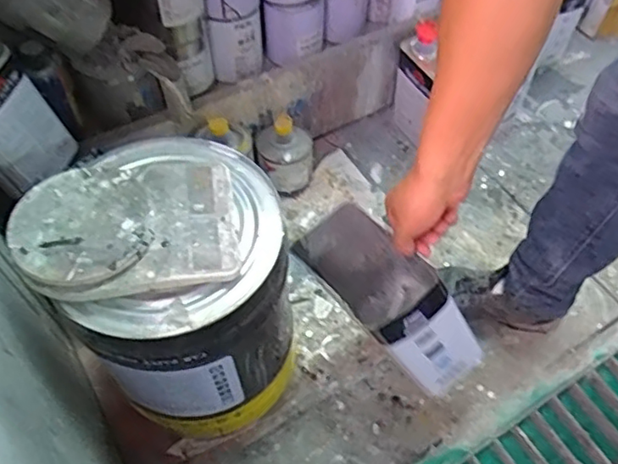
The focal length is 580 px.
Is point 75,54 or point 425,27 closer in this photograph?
point 75,54

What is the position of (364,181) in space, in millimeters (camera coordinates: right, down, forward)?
(120, -105, 1232)

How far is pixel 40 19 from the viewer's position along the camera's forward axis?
850 mm

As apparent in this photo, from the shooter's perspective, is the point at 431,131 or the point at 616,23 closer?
the point at 431,131

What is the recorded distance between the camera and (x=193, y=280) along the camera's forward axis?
607mm

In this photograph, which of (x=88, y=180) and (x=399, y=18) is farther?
(x=399, y=18)

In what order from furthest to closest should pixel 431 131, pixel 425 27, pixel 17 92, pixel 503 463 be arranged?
pixel 425 27 → pixel 503 463 → pixel 17 92 → pixel 431 131

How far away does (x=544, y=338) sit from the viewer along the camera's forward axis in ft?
3.279

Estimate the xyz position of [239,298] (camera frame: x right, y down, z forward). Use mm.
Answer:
(-72, 69, 617)

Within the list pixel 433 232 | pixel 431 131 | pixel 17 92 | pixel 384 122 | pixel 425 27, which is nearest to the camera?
pixel 431 131

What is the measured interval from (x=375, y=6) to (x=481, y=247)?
1.737 ft

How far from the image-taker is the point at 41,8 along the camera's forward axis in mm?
842

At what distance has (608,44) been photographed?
57.48 inches

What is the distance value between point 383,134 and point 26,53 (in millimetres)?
712

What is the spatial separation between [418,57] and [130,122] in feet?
1.832

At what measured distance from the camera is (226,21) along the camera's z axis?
3.441ft

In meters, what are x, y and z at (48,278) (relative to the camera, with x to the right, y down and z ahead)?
(-0.253, 0.046, 0.585)

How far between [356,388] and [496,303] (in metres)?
0.270

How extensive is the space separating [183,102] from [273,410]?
0.526 metres

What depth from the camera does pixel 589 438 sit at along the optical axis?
0.910 metres

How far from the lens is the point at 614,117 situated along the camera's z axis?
0.607 meters

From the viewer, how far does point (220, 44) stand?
1.076 meters

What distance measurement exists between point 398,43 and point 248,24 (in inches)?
12.31
